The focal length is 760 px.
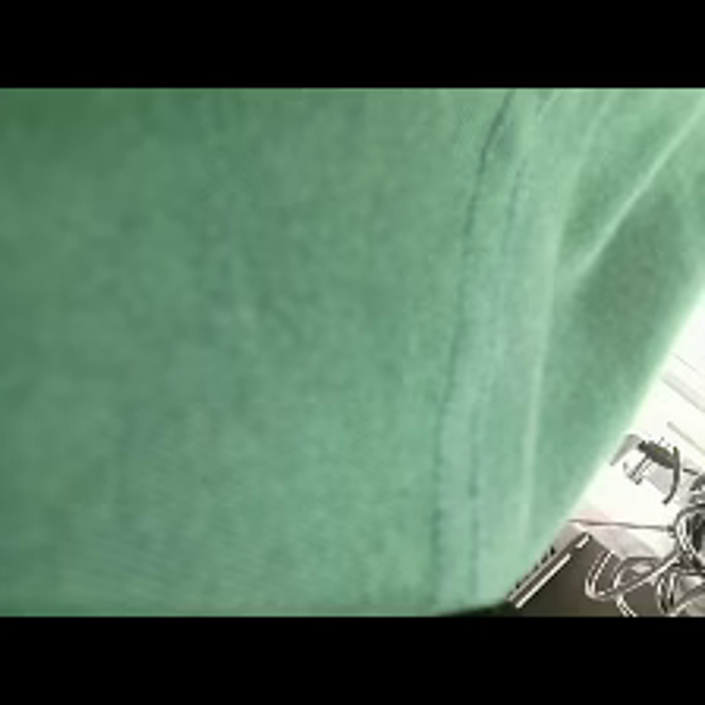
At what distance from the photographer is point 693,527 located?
0.31 m

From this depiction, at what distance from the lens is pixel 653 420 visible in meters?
0.29

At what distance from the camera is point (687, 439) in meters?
0.28

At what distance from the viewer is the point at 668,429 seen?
287 mm
